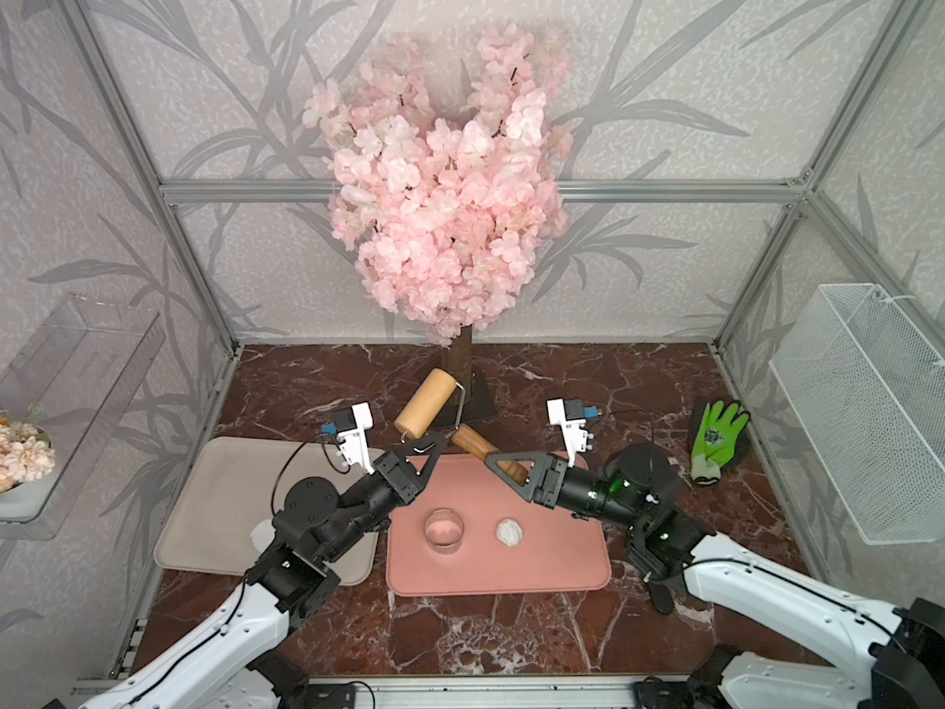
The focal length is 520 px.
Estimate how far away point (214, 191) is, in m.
0.948
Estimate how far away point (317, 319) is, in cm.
122.9
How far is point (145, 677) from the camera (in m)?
0.459
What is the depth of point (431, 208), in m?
0.638
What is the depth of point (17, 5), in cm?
68.0
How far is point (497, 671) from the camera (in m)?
0.789
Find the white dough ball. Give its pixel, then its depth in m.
(509, 532), 0.899 m
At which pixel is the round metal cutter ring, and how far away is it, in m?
(443, 527), 0.927 m
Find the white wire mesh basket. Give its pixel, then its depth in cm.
(912, 460), 62.5 cm
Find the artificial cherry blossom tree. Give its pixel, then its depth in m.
(446, 215), 0.644 m
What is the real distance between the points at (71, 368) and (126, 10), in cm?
52.7
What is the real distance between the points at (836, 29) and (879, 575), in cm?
84.6
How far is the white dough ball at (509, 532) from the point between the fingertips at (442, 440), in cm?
29.8
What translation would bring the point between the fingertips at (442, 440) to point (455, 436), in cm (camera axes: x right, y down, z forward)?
1.7, -0.6, 0.1
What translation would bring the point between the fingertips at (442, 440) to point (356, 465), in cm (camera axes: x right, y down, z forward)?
-10.8, 2.8, -3.7
